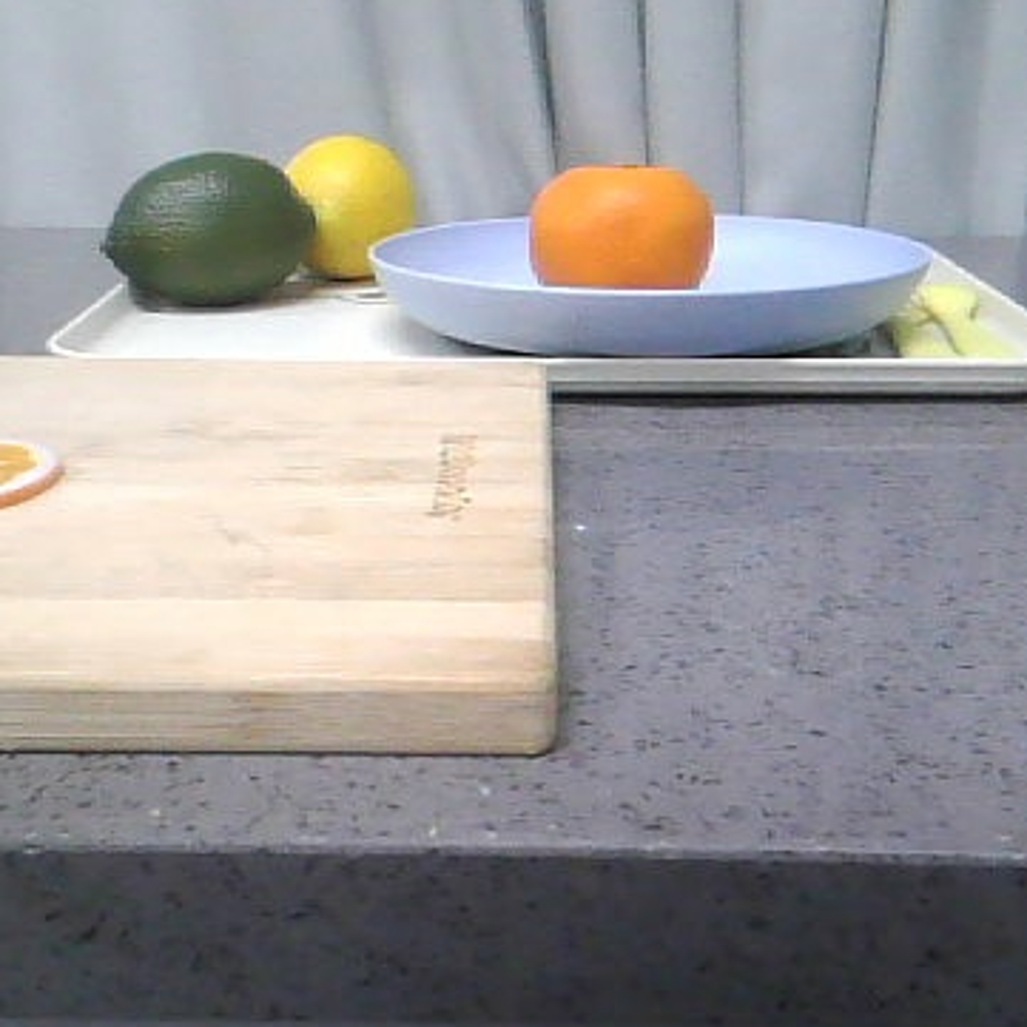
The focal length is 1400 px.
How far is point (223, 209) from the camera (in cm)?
59.1
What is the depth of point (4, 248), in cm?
85.4
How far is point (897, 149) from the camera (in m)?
0.809
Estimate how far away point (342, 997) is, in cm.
25.8
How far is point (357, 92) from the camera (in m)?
0.802
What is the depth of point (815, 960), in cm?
25.3
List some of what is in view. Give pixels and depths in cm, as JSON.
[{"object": "green lime", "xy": [223, 226], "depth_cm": 59.0}]
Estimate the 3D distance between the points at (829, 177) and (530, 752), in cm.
63.9
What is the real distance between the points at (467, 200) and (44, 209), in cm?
25.5
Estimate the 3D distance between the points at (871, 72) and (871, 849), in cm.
66.6
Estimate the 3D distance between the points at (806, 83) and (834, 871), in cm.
66.1
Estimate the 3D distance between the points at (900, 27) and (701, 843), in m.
0.680
